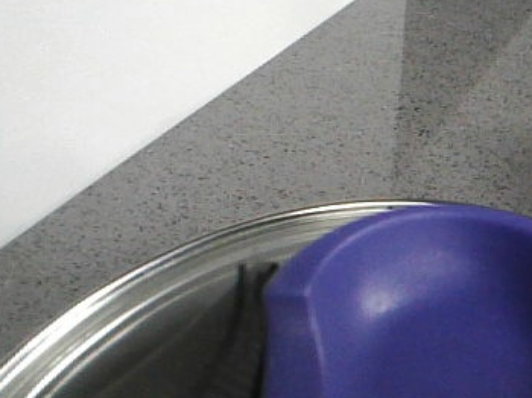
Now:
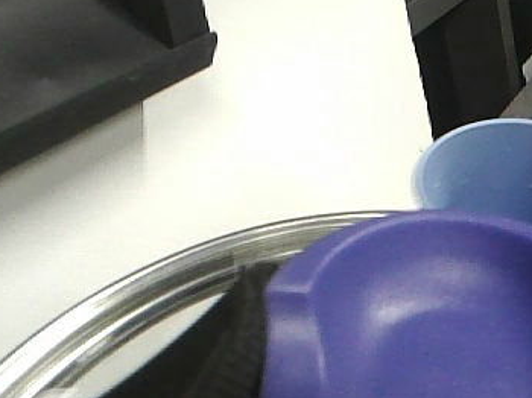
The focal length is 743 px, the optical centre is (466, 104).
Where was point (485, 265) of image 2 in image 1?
moved
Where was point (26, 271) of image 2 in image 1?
out of view
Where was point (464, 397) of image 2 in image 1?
moved
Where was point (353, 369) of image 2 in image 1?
moved
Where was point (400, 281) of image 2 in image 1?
moved
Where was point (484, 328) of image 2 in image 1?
moved
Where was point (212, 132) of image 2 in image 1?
out of view
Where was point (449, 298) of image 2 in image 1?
moved
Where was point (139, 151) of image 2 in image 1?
out of view
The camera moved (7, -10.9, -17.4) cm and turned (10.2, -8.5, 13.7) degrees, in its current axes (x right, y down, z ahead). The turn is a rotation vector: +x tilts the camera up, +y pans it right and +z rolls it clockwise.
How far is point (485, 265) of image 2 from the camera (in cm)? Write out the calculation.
Match in image 1: it moved, so can't triangulate
Estimated depth: about 11.2 cm
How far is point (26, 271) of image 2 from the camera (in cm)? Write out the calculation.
Match in image 1: out of view, so can't triangulate
Estimated depth: about 43.9 cm
